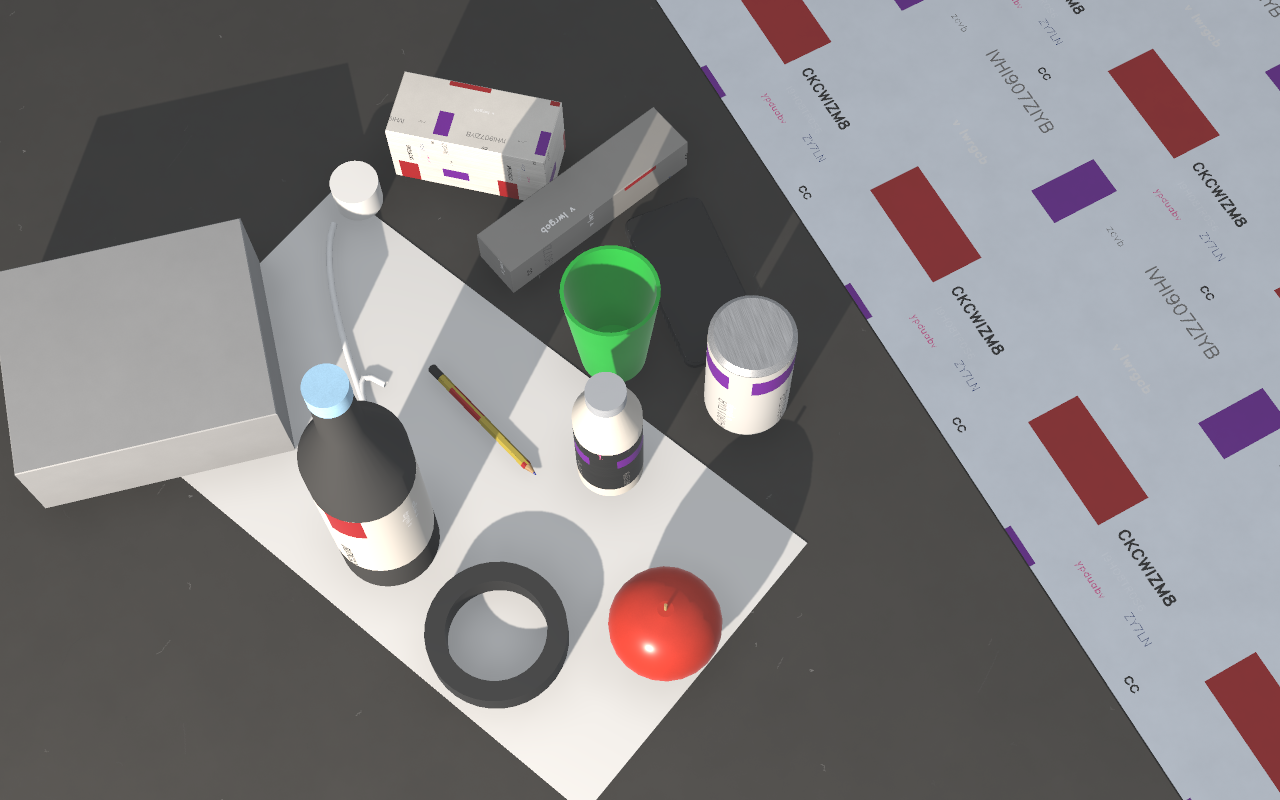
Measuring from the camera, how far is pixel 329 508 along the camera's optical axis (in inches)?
48.86

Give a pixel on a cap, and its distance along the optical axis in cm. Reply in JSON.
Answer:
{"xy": [356, 190], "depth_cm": 149.3}

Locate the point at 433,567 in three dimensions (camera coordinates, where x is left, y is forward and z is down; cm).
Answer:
(15.7, 140.1, 12.8)

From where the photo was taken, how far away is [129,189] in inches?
60.23

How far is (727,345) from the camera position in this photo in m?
1.337

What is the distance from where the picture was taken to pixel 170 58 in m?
1.579

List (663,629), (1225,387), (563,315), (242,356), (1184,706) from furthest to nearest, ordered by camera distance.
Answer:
(1225,387)
(1184,706)
(563,315)
(242,356)
(663,629)

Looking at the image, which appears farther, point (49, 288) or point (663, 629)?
point (49, 288)

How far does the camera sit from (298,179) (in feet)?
5.026

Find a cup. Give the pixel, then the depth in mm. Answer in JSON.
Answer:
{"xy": [611, 306], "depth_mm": 1449}

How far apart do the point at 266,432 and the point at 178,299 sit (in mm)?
124

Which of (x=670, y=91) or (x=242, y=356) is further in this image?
(x=670, y=91)

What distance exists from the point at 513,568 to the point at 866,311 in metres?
1.019

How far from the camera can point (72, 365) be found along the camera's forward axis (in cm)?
138.5

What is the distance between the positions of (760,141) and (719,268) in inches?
36.67

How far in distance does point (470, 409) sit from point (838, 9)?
1.217m

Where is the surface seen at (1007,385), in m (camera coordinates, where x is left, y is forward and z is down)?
(-0.450, 2.252, -0.018)

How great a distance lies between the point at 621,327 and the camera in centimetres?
147.3

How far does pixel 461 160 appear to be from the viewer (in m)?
1.483
